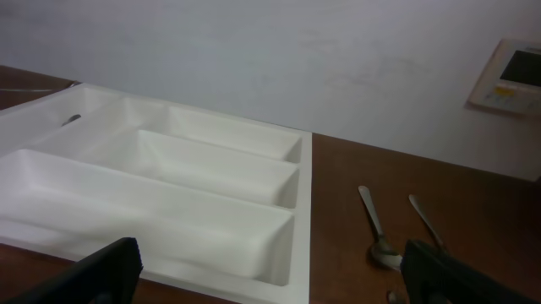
<question>How far forward, along the gripper's axis, is the metal spoon seen at column 384, row 253 from the tips of the jaws?</question>
<answer>approx. 6.9 inches</answer>
<question>Side offset from my fingertips to the metal spoon seen at column 384, row 253?</question>
<answer>right by 5.4 inches</answer>
<question>Does the robot need to move its hand up or down, as its camera sees things, to point at the metal spoon seen at column 384, row 253?</question>
<answer>down</answer>
